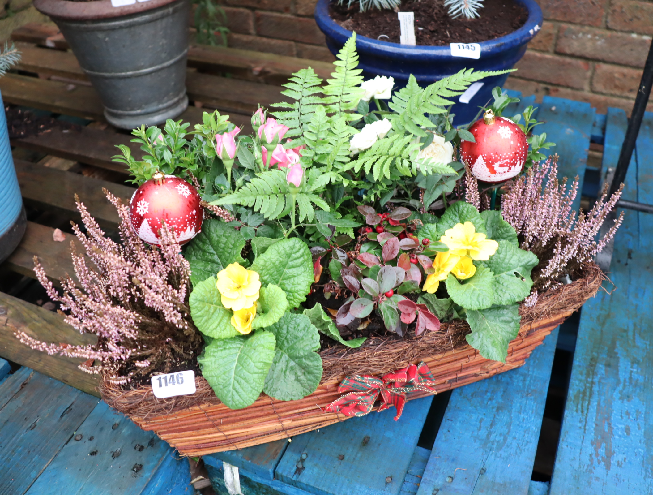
the wicker trough planter seen at (339,362) length estimate = 524 mm
depth at the red christmas bauble on stake seen at (495,149) = 834 mm
real length of the tartan ribbon bow seen at (383,388) = 124 mm
the pink heather plant seen at (124,303) observed depth = 805 mm
width of the pink heather plant seen at (124,303) = 202 mm
